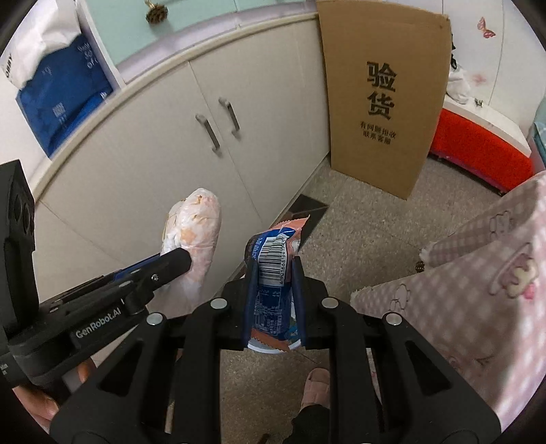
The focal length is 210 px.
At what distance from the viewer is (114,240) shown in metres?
0.341

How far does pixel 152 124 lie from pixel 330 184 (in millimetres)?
852

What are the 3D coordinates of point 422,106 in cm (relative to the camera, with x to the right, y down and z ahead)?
(49.5, -34.6, 50.7)

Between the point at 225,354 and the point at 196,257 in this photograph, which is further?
the point at 225,354

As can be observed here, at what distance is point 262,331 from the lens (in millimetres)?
110

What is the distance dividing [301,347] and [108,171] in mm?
762

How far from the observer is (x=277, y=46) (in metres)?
0.455

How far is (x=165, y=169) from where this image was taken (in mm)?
388

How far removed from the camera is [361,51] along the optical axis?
495 millimetres

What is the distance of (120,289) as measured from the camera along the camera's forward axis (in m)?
0.067

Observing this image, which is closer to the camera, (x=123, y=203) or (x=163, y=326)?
(x=163, y=326)

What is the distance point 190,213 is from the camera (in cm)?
14.5

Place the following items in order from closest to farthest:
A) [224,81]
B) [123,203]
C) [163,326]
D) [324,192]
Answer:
1. [163,326]
2. [123,203]
3. [224,81]
4. [324,192]

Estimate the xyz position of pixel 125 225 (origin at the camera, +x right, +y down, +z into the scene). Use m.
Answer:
(-0.305, 0.031, 0.354)

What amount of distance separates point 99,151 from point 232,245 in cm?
52.2

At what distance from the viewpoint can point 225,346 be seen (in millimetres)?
64

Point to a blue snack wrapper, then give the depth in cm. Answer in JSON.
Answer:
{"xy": [273, 269], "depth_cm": 11.2}

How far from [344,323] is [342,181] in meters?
1.007
